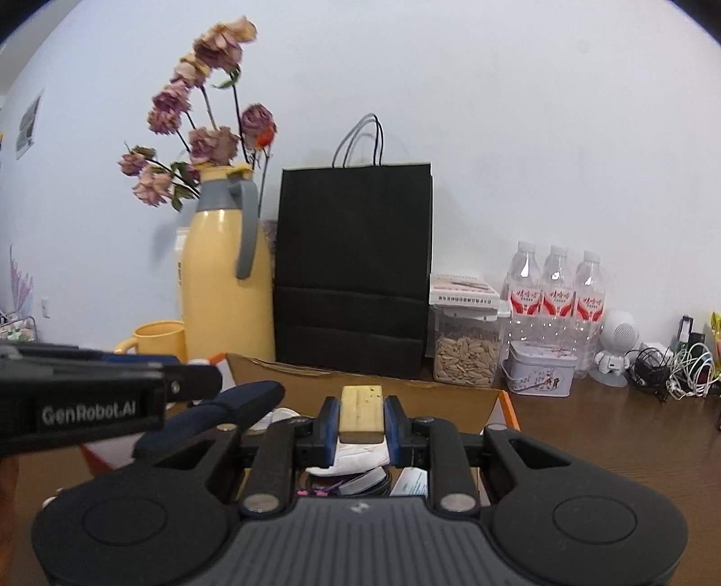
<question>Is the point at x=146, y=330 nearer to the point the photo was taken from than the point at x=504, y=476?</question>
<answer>Nope.</answer>
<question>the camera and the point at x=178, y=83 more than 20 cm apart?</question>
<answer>Yep.</answer>
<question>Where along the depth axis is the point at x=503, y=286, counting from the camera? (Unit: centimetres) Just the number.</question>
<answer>55.9</answer>
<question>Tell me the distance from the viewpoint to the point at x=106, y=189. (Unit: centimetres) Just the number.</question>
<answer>75.5</answer>
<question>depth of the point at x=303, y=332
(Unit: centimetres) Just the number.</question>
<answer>55.5</answer>
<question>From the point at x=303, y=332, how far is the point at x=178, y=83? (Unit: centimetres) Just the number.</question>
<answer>47.9</answer>
